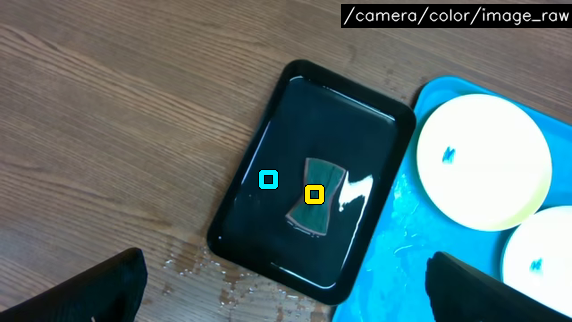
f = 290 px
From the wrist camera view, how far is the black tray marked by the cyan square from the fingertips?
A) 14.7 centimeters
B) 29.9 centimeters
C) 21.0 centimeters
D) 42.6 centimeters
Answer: B)
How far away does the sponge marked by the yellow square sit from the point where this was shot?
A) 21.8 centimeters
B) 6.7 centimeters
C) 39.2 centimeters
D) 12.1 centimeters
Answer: C)
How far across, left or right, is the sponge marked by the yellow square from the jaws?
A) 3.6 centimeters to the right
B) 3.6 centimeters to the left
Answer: A)
